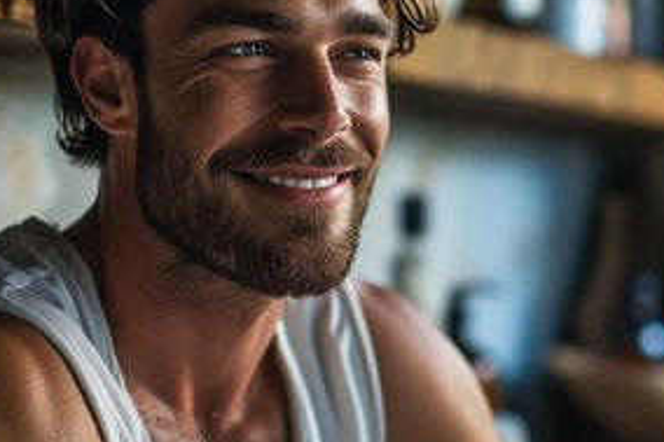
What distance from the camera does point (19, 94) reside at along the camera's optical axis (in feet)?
4.01

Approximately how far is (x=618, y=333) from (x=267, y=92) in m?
1.43

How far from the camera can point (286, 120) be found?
0.82 m

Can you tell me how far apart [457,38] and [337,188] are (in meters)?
0.61

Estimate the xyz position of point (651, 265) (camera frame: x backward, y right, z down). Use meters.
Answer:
(-2.22, 0.49, 0.07)

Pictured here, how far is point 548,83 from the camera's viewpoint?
1.62 meters

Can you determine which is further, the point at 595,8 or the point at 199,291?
the point at 595,8

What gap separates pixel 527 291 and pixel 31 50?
1126 mm

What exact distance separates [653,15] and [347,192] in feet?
4.46

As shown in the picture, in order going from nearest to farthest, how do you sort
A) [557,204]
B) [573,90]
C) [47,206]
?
[47,206]
[573,90]
[557,204]

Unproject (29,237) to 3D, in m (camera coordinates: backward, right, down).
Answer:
(-0.89, -0.18, 0.01)

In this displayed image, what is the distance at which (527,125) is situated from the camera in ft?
6.65

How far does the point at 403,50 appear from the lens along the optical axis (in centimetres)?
102

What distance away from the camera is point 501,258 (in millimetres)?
2001

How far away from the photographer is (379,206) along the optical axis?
5.52ft

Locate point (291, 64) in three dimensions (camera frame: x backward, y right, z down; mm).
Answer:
(-825, -22, -87)

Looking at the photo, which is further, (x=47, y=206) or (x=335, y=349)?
(x=47, y=206)

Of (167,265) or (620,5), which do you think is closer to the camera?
(167,265)

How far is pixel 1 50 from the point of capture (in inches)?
43.4

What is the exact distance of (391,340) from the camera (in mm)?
1052

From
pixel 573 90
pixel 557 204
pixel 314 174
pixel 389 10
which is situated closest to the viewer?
pixel 314 174

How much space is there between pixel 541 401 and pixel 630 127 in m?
0.42

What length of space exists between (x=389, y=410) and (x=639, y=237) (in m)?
1.28
